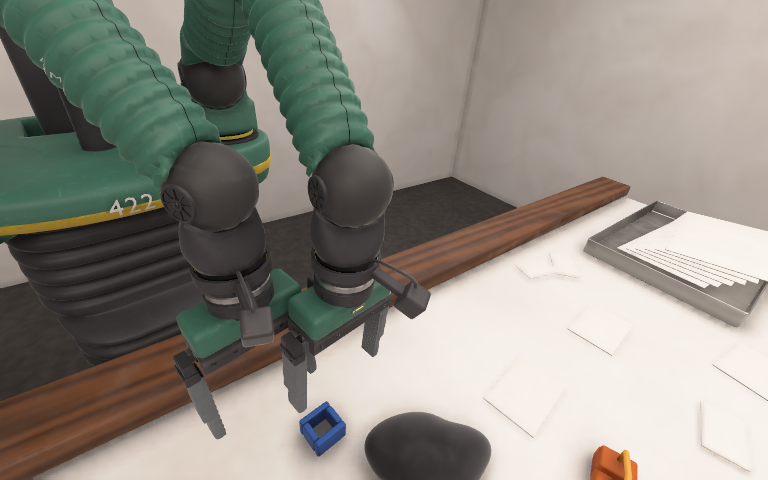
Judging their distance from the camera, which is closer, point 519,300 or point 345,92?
point 345,92

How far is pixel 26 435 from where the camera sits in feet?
1.464

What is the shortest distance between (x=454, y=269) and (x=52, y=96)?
2.818 ft

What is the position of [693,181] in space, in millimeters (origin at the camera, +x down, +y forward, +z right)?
(-336, 1987, 1776)

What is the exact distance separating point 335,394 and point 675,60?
2486mm

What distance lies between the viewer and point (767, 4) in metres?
1.604

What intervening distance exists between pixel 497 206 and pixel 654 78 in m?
1.300

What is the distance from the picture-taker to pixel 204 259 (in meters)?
0.277

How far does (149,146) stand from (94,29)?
8.0 centimetres

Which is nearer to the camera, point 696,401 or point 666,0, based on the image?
point 696,401

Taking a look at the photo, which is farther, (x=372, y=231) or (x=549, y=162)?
(x=549, y=162)

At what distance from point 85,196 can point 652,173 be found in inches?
105.12

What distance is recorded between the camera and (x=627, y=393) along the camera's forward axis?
61.6cm

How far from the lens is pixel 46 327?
1556 millimetres

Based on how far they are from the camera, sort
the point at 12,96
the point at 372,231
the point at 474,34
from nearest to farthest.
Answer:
the point at 372,231 → the point at 12,96 → the point at 474,34

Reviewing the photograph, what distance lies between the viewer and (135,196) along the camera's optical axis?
50.6 centimetres

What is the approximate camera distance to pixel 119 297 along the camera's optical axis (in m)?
0.642

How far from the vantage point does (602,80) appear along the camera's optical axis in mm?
2211

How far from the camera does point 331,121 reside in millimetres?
278

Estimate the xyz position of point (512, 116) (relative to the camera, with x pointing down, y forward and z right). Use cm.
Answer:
(-98.9, 277.4, 102.9)

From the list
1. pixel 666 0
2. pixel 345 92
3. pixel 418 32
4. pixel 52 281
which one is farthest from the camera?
pixel 418 32

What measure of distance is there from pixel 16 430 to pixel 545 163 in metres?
2.922

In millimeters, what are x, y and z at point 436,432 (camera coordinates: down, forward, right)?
(269, 484, 73)
